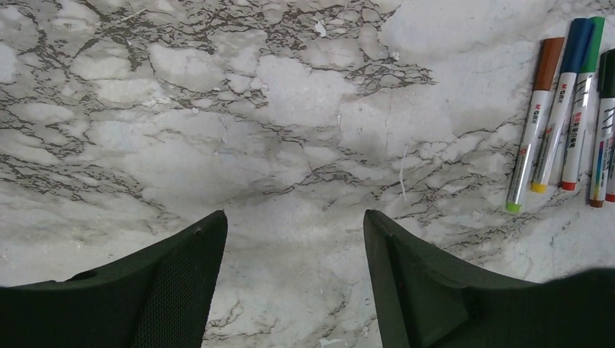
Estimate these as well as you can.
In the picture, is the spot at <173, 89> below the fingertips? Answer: No.
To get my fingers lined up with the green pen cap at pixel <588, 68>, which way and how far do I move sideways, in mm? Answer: 236 mm to the right.
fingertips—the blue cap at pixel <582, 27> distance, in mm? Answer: About 276 mm.
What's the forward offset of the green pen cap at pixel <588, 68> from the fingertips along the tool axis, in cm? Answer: About 14.8 cm.
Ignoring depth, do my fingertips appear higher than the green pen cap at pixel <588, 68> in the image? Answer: No.
